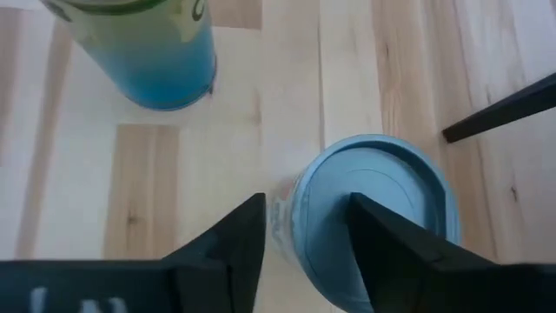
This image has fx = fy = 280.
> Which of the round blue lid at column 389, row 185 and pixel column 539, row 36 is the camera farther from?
pixel column 539, row 36
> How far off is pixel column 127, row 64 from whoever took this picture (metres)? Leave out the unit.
0.123
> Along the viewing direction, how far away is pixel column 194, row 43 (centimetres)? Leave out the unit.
13.7
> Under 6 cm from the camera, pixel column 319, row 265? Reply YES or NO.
NO
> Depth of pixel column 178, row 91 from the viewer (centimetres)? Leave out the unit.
16.1
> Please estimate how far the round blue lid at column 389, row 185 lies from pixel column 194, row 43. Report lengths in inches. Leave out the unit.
4.4
